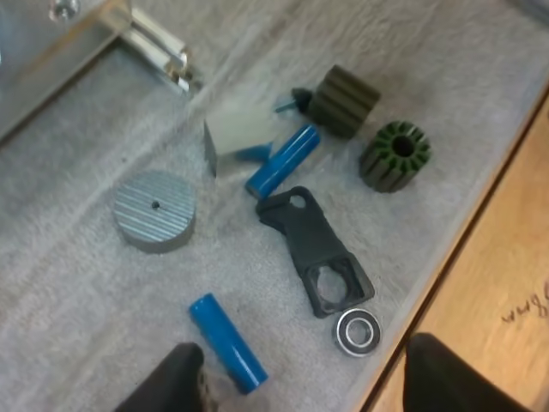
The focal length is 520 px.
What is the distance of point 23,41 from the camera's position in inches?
12.71

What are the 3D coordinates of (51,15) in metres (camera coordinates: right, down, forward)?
(-0.147, -0.126, 0.332)

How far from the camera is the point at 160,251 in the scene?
0.342 meters

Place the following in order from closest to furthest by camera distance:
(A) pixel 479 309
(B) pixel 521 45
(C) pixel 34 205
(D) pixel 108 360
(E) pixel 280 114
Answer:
(D) pixel 108 360
(C) pixel 34 205
(A) pixel 479 309
(E) pixel 280 114
(B) pixel 521 45

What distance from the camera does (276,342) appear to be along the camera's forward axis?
0.342 metres

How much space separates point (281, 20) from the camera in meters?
0.428

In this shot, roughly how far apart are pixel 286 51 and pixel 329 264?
0.588ft

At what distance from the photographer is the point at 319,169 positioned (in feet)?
1.275

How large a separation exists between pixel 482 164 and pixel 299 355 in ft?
0.682

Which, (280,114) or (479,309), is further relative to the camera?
(280,114)

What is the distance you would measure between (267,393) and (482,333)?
156 millimetres

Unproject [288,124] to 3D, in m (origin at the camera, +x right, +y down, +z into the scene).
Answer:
(0.002, -0.069, 0.398)

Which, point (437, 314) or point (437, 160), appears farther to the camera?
point (437, 160)

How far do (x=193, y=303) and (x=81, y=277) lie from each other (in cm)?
7.3

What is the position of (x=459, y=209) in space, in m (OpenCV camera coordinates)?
(0.131, -0.004, 0.396)

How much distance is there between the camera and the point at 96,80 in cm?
38.4

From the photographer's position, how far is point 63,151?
36.3cm

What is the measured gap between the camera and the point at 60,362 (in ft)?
1.041

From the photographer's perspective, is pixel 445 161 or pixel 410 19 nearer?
pixel 445 161

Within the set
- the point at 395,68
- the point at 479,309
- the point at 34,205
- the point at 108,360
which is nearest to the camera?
the point at 108,360

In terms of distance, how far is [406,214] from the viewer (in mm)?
388

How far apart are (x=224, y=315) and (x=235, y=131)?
0.393 feet

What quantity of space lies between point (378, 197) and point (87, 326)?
218 millimetres
